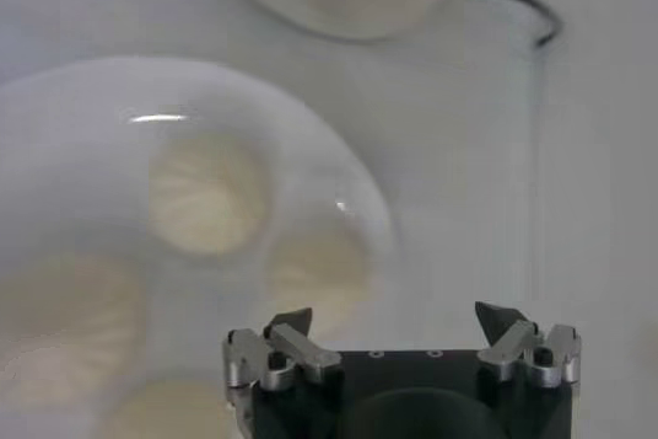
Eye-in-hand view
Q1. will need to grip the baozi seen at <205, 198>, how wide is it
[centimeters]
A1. ~7.9 centimeters.

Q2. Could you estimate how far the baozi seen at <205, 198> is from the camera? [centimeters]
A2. ~28.1 centimeters.

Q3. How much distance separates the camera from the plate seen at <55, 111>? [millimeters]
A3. ~228 millimeters.

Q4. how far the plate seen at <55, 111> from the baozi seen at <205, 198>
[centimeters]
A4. ~9.5 centimeters.

